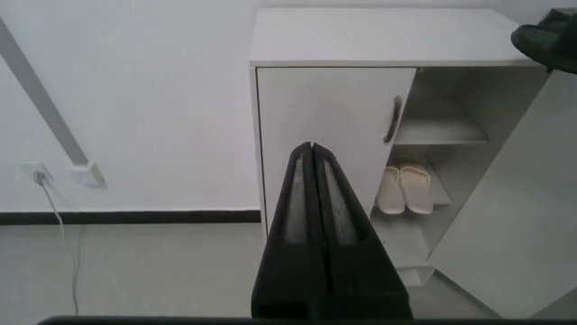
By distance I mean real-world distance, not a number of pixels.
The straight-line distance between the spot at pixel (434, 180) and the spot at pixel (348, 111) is twenty inches.
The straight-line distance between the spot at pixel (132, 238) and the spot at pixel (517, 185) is forty-six inches.
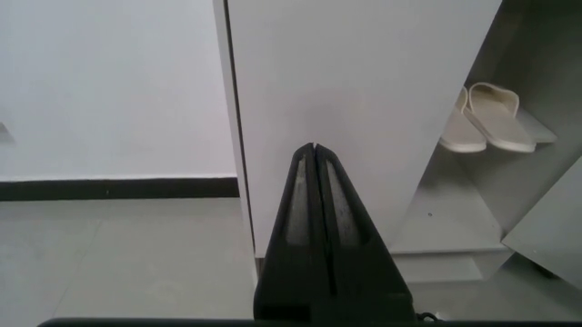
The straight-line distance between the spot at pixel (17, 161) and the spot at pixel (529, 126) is forty-two inches.
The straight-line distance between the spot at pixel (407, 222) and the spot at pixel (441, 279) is seven inches.
